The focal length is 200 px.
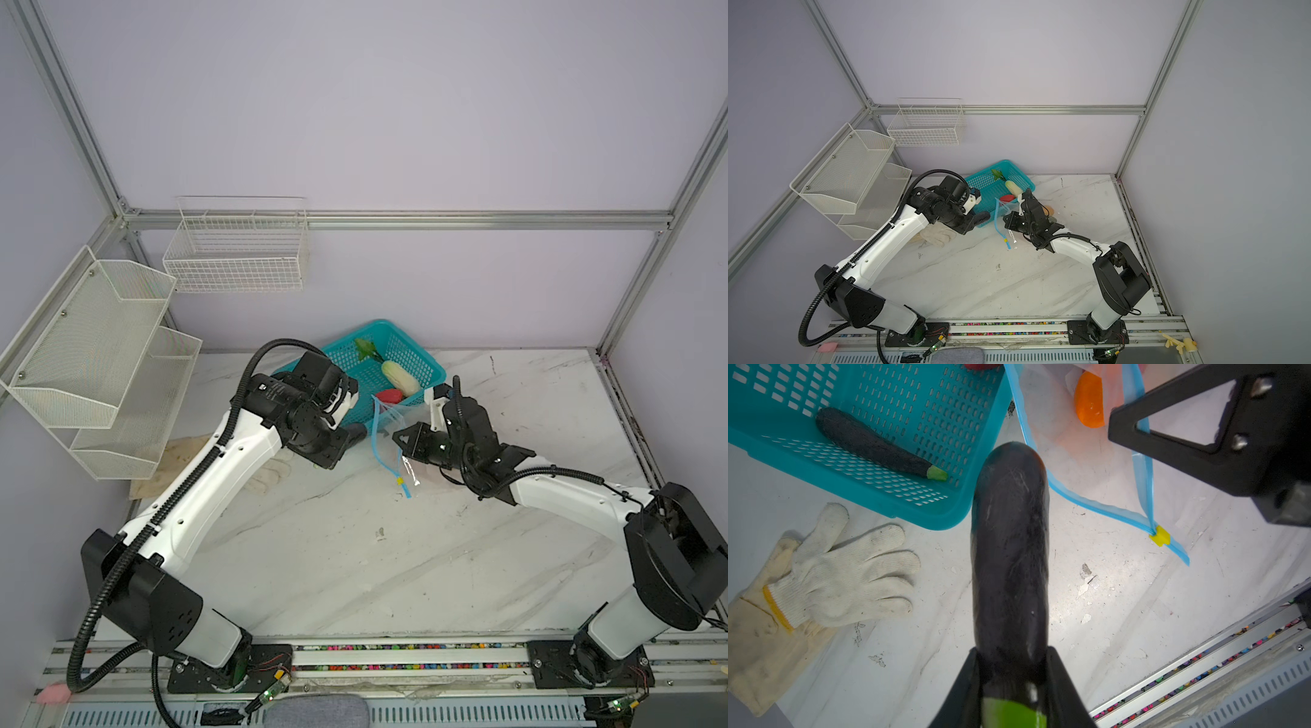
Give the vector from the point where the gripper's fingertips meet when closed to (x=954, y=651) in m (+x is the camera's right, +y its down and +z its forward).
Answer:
(-0.091, 0.103, 0.218)

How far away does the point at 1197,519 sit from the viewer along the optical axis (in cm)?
29.6

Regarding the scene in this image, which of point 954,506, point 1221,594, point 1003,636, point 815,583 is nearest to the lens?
point 1003,636

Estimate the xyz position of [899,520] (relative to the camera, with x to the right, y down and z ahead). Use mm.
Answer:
(-165, -32, 294)

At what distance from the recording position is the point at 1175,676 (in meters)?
0.320

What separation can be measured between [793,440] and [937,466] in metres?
0.151

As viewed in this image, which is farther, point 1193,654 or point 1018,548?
point 1193,654

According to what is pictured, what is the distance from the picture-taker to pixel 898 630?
0.309 meters

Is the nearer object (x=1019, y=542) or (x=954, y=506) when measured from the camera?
(x=1019, y=542)

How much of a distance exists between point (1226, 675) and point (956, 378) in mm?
575

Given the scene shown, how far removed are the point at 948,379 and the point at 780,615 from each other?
1.259 ft

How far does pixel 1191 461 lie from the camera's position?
0.371 feet

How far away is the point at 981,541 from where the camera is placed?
0.287ft

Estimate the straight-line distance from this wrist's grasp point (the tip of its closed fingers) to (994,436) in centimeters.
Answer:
17.1

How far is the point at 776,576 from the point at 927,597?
211 millimetres

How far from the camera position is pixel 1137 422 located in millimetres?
122

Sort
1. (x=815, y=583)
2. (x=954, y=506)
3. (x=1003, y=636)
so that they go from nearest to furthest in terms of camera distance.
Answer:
(x=1003, y=636)
(x=954, y=506)
(x=815, y=583)

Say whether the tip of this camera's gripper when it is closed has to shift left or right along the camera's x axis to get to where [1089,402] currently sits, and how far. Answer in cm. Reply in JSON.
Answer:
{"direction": "right", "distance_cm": 8.3}

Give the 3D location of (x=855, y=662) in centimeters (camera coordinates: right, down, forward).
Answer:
(-24.4, 17.1, 31.3)

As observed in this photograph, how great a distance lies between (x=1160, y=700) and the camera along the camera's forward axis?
322 mm

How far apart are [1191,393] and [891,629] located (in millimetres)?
393

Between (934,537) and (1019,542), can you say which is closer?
(1019,542)

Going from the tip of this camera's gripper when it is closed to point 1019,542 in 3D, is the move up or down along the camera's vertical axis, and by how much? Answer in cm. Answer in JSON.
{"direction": "up", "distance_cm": 5.1}

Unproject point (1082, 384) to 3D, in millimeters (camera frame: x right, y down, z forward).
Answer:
(75, -162, 223)

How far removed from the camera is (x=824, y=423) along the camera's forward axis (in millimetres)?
248

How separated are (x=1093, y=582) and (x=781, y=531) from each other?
1.503ft

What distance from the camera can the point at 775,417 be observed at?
225mm
